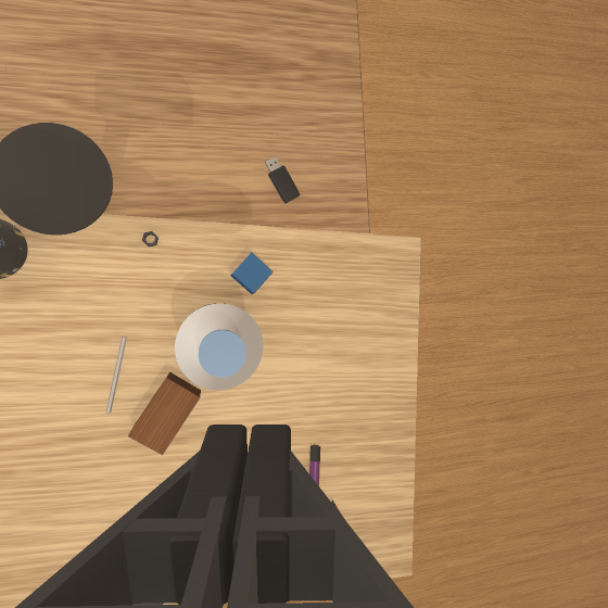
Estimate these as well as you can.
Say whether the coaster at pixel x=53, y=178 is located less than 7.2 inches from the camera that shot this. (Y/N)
N.
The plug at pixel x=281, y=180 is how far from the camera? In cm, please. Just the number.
41.5
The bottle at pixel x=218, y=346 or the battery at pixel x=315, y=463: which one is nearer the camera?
bottle
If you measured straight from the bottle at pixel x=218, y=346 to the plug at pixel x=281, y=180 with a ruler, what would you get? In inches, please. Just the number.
8.5
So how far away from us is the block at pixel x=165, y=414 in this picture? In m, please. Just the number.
0.364
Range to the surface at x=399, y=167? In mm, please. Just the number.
1211
